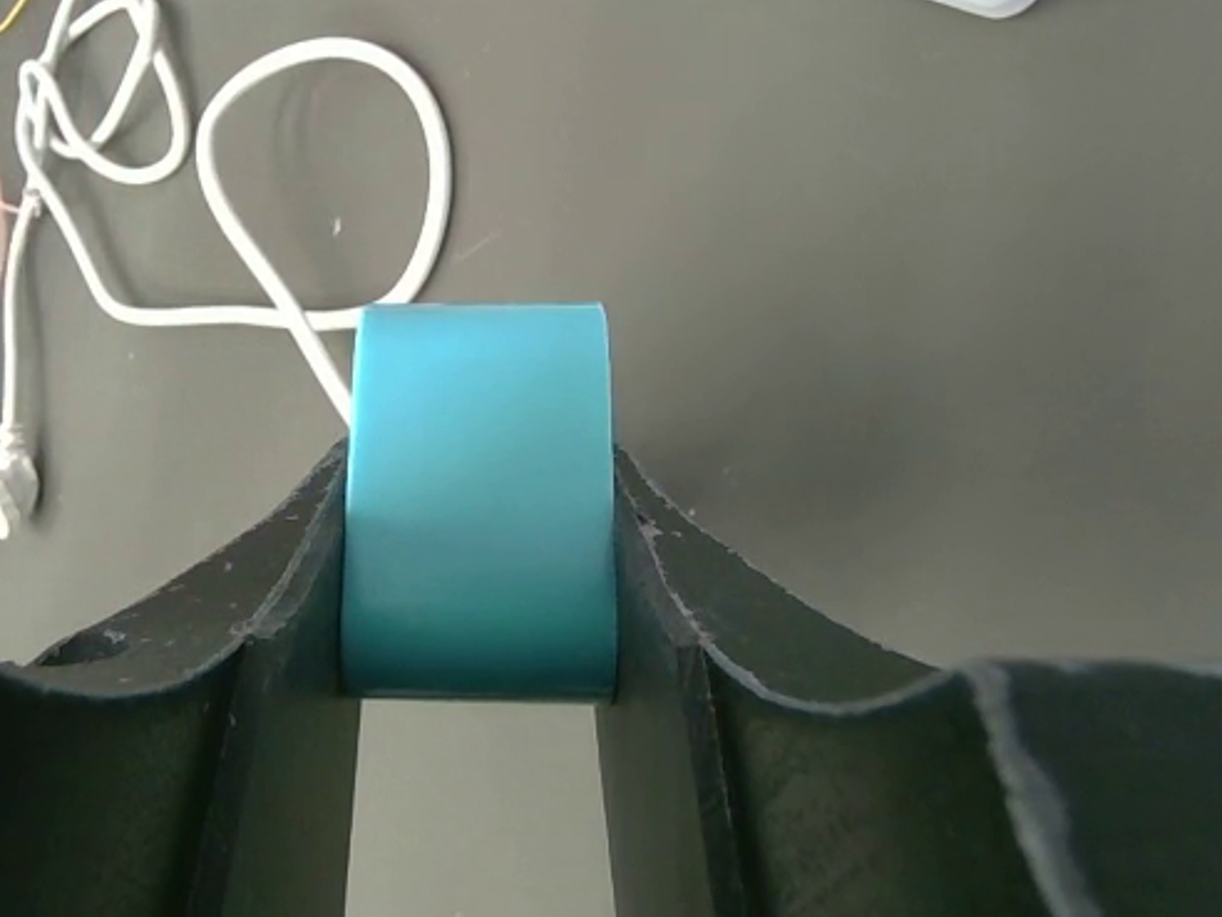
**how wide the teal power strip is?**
3.2 centimetres

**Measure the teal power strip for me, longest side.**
4.5 centimetres

